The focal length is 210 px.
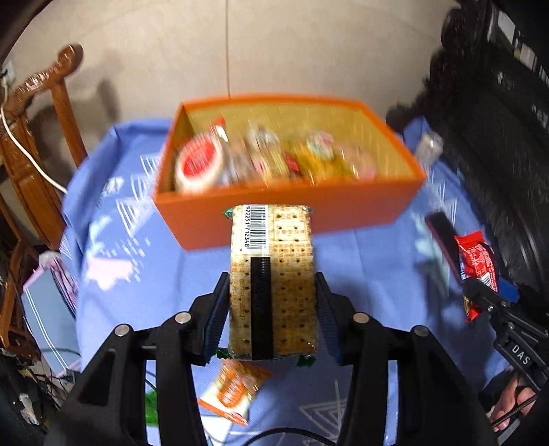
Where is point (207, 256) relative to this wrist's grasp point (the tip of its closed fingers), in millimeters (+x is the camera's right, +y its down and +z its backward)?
(-86, 6, -142)

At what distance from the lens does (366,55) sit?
328mm

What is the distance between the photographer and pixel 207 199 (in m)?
0.188

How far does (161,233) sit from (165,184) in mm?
113

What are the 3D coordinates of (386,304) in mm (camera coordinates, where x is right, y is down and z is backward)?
(160, 109, -247)

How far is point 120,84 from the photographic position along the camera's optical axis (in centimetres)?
30.1

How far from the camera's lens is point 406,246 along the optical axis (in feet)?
0.973

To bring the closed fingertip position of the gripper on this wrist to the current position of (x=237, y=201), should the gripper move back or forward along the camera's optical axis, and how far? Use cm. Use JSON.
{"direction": "forward", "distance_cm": 6.7}

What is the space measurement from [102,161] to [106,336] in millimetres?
336

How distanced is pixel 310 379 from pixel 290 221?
20.0 centimetres

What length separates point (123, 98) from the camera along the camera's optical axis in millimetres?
333

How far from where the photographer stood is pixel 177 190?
231 millimetres

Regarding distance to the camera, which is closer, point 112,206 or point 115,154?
point 112,206

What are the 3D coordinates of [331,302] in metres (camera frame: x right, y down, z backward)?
(0.026, 0.033, -0.084)

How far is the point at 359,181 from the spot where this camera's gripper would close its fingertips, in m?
0.146

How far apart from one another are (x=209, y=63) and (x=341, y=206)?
0.387 m

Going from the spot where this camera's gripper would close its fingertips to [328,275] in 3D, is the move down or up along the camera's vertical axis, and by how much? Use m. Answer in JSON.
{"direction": "down", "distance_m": 0.030}

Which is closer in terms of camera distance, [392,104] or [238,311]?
[238,311]

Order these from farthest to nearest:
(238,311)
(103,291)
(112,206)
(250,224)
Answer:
(112,206) > (103,291) > (250,224) > (238,311)

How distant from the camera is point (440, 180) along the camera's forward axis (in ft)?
1.292

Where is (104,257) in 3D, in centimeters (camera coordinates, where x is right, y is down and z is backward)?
(-26.5, 4.9, -25.4)

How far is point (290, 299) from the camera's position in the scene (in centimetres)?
9.9

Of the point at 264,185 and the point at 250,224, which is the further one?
the point at 264,185

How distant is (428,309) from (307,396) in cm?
21.8

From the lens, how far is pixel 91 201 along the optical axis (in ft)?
1.010

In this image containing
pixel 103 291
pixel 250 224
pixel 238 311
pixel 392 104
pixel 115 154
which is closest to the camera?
pixel 238 311

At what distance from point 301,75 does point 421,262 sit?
443 mm
